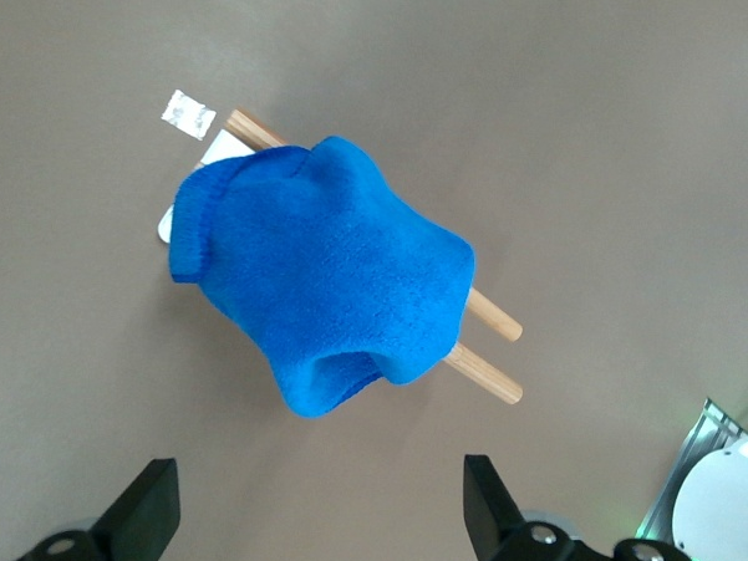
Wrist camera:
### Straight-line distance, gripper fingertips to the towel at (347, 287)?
about 3 inches

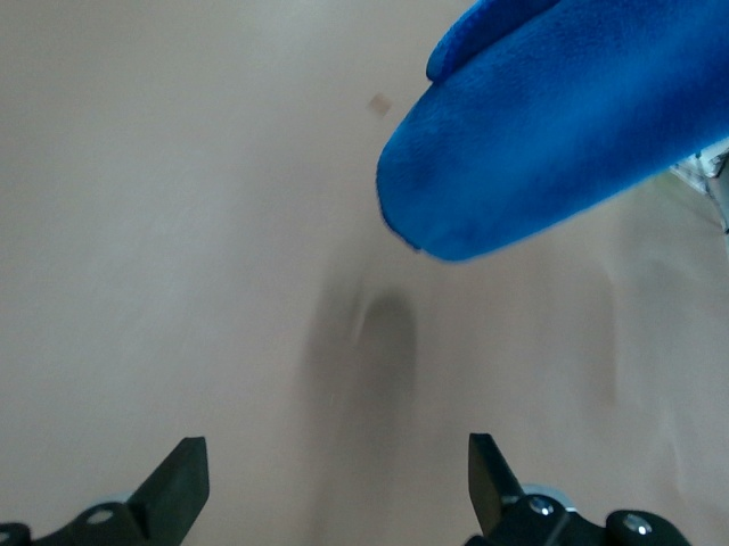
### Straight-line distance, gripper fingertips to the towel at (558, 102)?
about 8 inches

